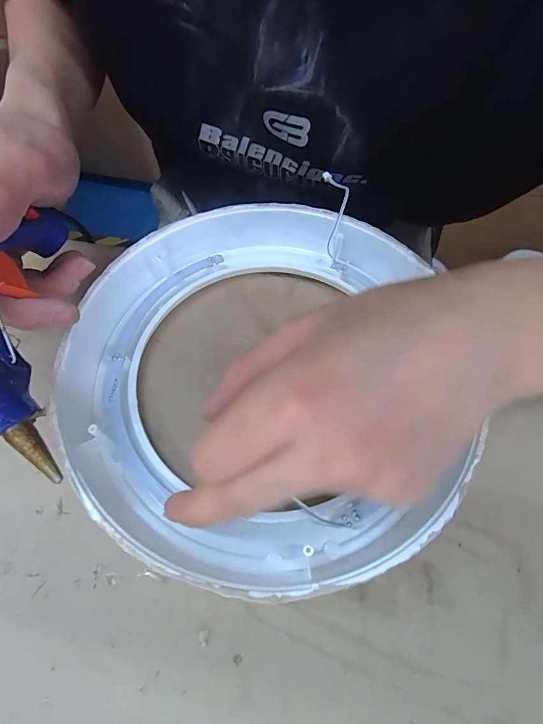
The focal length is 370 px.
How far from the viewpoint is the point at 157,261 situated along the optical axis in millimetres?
238

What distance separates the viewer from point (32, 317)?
168 mm

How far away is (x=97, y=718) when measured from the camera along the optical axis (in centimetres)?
14.8

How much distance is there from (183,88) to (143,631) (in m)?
0.351

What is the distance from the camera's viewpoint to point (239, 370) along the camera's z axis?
154 millimetres

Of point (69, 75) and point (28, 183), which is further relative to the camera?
point (69, 75)

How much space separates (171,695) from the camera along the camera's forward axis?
0.497 feet

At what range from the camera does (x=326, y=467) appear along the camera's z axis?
0.112 m

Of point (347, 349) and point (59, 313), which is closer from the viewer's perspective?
point (347, 349)

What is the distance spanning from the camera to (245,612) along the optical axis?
0.165 meters

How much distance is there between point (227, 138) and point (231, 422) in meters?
0.282

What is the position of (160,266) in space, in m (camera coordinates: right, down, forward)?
(-0.073, -0.063, 0.241)

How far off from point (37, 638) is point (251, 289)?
0.212 meters

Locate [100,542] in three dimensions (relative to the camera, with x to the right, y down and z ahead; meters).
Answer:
(-0.083, 0.087, 0.177)

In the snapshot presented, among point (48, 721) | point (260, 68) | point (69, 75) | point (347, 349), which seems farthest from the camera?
point (69, 75)

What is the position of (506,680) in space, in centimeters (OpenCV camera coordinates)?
(9.9, 13.4, 15.5)

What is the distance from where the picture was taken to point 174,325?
23.5cm

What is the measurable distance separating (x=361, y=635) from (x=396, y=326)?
0.138 metres

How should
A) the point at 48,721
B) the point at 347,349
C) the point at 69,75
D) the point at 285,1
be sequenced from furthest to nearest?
the point at 69,75 → the point at 285,1 → the point at 48,721 → the point at 347,349

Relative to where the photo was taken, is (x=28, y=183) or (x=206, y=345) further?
(x=206, y=345)

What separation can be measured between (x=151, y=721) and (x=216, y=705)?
26mm

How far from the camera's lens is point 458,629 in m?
0.162

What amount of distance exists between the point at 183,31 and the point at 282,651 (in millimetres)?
370
